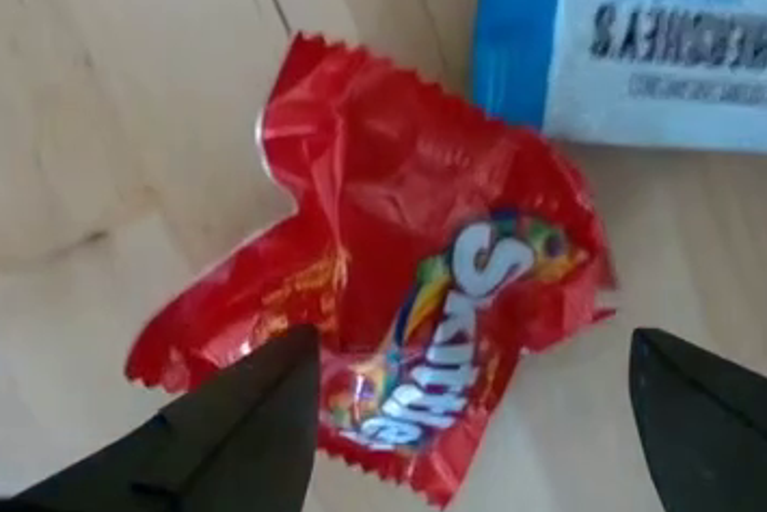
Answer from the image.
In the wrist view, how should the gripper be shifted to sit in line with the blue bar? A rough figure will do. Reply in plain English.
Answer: Aligning the claw with the blue bar in the tool frame takes 46 millimeters right and 45 millimeters up.
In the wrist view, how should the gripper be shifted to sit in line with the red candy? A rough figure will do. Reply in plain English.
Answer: Aligning the claw with the red candy in the tool frame takes 11 millimeters left and 8 millimeters up.
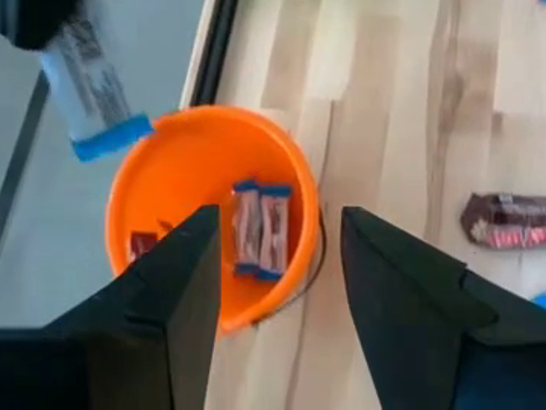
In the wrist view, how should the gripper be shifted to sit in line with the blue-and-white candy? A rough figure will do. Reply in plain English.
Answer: Aligning the claw with the blue-and-white candy in the tool frame takes 66 millimeters left and 9 millimeters up.
